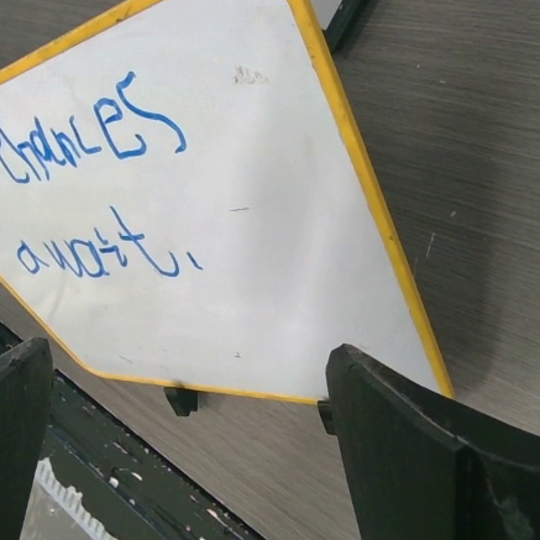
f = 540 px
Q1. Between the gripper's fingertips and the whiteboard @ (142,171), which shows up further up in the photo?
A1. the whiteboard @ (142,171)

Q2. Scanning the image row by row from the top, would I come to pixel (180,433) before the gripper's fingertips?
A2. no

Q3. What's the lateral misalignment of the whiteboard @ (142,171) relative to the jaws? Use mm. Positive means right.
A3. -26

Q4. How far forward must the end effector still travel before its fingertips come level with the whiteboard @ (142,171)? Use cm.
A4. 14.5

